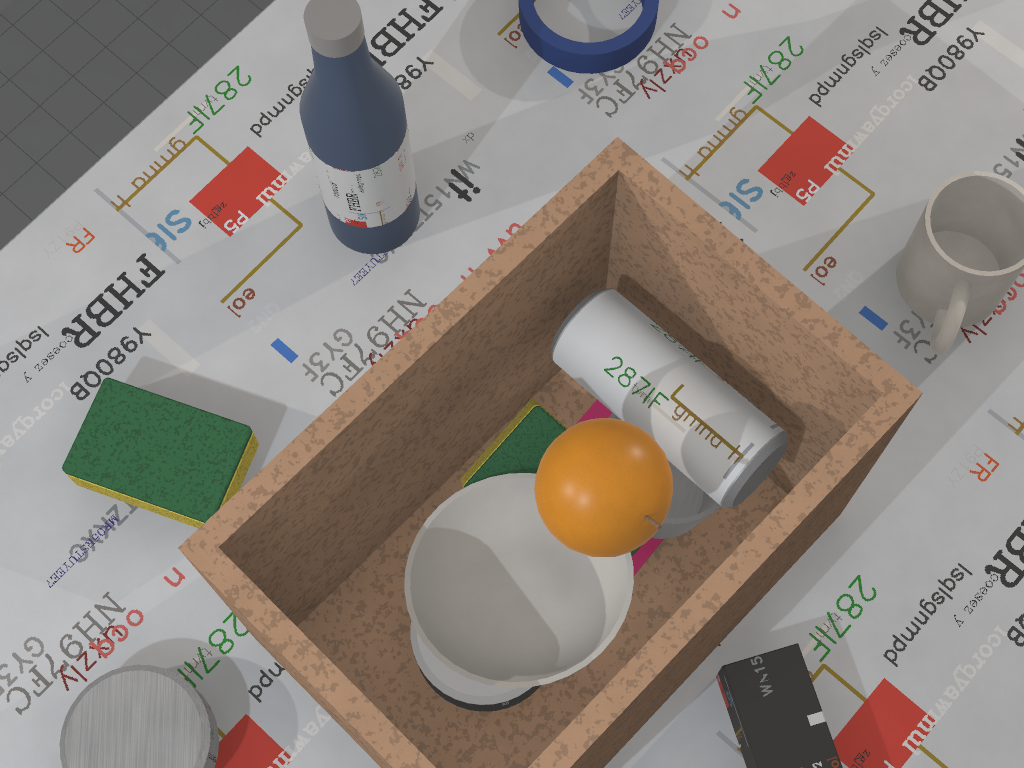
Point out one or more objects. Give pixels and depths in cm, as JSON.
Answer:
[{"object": "bottle", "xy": [357, 133], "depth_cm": 89.7}, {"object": "sponge", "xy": [159, 453], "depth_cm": 95.9}]

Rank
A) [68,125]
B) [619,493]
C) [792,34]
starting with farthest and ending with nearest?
1. [68,125]
2. [792,34]
3. [619,493]

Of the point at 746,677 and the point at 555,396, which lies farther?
the point at 555,396

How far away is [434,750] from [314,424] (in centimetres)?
25.5

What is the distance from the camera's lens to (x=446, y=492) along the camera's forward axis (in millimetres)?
978

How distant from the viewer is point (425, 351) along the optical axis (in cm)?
77.6

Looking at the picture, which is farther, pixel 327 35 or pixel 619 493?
pixel 327 35

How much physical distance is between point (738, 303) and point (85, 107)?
1.350 metres

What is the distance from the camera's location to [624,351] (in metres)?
0.864

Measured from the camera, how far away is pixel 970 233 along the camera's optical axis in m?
1.028

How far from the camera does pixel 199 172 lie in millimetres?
1058

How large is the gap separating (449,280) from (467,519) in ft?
0.768

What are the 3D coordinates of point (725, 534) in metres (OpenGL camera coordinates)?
(0.129, -0.091, -0.966)

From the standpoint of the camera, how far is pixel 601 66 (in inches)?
42.23

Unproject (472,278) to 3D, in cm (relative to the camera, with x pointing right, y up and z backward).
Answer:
(-2.0, 5.2, -78.9)

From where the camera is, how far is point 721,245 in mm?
794

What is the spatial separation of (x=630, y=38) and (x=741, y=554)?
0.446 meters

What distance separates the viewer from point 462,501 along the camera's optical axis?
0.837 m
